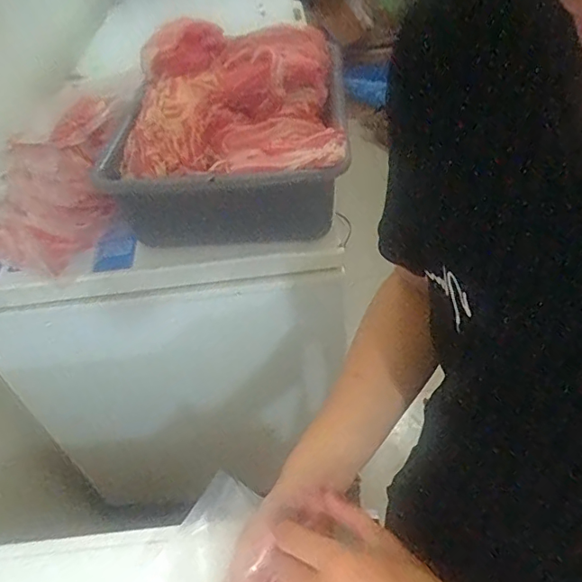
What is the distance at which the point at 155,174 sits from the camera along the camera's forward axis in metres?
0.744

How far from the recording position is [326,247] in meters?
0.804

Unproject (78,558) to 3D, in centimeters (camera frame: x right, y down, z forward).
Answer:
(-20.3, 25.6, 49.3)

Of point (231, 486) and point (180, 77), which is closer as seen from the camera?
point (231, 486)

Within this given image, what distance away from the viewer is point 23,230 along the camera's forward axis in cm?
82.7

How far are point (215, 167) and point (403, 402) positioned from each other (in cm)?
44.0

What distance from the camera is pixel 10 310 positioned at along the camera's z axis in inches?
32.56

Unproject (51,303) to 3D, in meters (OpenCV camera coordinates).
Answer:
(-0.382, 0.019, 0.823)

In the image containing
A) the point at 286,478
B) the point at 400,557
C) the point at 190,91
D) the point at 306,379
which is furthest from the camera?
the point at 306,379

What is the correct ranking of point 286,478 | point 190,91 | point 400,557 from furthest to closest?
1. point 190,91
2. point 286,478
3. point 400,557

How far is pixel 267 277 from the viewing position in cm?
80.1

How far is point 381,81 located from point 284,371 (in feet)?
7.070

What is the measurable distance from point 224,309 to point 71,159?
0.358 meters

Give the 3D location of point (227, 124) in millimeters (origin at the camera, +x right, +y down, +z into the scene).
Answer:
(-98, -257, 796)

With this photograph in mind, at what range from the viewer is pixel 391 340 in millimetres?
509

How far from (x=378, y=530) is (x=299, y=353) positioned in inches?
21.71

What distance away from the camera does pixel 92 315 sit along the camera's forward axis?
83.7 centimetres

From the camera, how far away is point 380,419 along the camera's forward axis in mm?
490

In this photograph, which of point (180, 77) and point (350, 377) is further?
point (180, 77)

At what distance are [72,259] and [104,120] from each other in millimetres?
231

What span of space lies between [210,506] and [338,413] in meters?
0.143

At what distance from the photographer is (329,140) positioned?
726 millimetres
